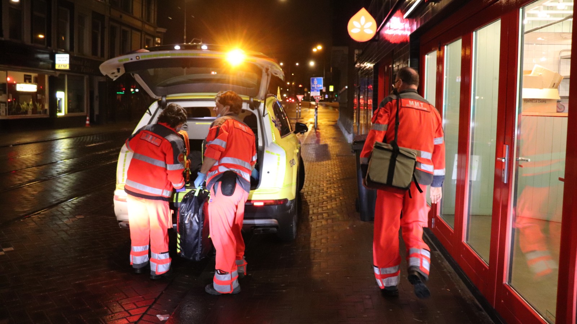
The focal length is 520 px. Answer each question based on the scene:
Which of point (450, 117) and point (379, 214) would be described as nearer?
point (379, 214)

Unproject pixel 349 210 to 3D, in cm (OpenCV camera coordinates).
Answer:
(95, 76, 806)

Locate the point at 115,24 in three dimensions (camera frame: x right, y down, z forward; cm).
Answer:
(-1218, -972, 3669)

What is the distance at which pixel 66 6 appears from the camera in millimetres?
29906

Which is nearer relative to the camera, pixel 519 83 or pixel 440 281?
pixel 519 83

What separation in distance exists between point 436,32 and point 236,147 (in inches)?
120

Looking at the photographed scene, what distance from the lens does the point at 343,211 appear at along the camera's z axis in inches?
314

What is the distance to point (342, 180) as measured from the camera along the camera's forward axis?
11.1 metres

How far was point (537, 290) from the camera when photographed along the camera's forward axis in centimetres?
379

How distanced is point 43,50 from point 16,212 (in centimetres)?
2220

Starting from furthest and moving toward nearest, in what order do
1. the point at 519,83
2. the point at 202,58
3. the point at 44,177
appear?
the point at 44,177
the point at 202,58
the point at 519,83

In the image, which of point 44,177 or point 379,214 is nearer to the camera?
point 379,214

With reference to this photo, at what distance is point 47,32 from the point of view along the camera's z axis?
28.0 meters

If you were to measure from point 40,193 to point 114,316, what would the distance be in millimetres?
6209

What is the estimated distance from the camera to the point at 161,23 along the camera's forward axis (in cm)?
4753

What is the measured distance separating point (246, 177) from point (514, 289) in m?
2.31

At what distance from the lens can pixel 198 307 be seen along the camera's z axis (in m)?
4.32

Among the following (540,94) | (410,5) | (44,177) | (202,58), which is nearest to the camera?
(540,94)

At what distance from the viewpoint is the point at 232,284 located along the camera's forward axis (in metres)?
4.56

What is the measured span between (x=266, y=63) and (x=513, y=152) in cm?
260

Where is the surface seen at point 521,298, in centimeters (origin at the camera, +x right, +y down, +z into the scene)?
(161, 95, 361)

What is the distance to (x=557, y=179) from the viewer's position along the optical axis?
4754 millimetres

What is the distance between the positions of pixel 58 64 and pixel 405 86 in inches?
1080
